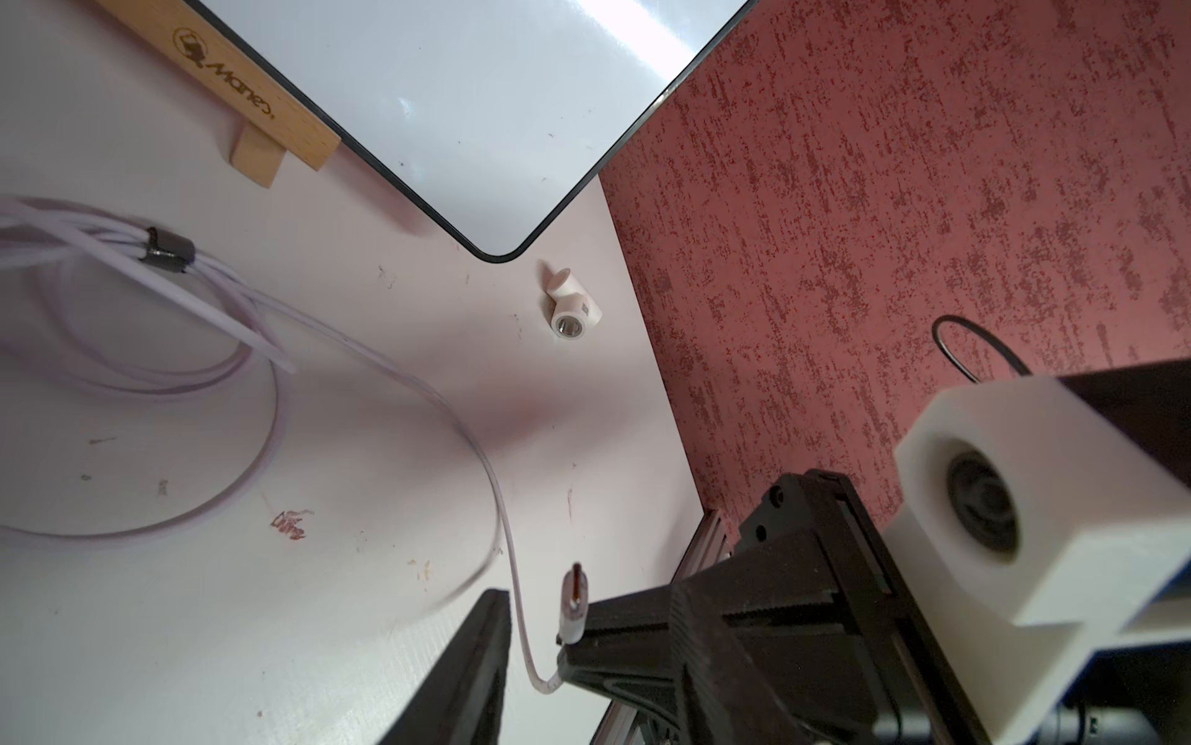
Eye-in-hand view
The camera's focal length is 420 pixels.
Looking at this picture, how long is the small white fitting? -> Roughly 7 centimeters.
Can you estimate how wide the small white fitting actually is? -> It measures about 5 centimeters.
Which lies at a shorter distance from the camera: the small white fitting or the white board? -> the white board
